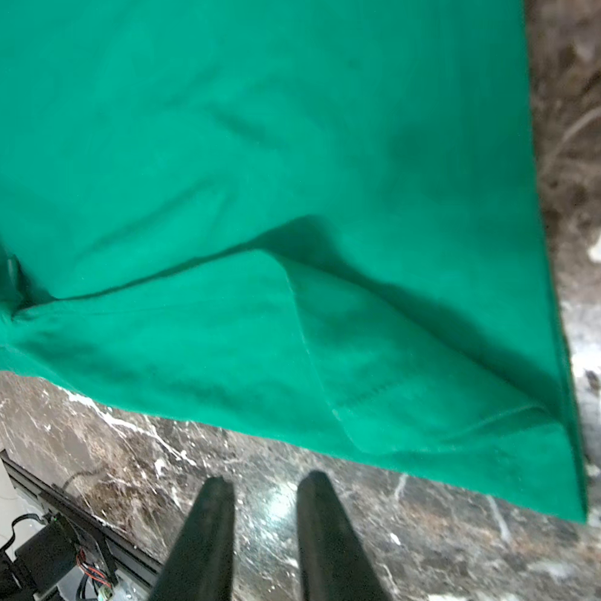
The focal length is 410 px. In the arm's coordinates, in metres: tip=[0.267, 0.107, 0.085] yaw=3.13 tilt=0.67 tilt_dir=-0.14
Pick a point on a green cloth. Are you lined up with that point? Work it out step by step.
Green cloth: at (212, 101)
Where the gripper would land if it went straight down: (373, 369)
Error right in the image: about -0.084 m
Error up in the image: about 0.077 m
Image right, in the arm's axes = (cos(yaw), sin(yaw)) = (cos(3.13), sin(3.13)) = (-1.000, 0.012)
Image up, in the arm's axes = (-sin(yaw), cos(yaw)) = (-0.012, -1.000)
Move = error right * image right + error up * image up = -0.084 * (-1.000, 0.012) + 0.077 * (-0.012, -1.000) = (0.083, -0.078) m
Goal = tip + move = (0.267, 0.107) + (0.083, -0.078) = (0.350, 0.029) m
Distance to move = sqrt(0.083^2 + (-0.078)^2) = 0.114 m
Lined up (within 0.02 m)? 0.114 >= 0.02, so no
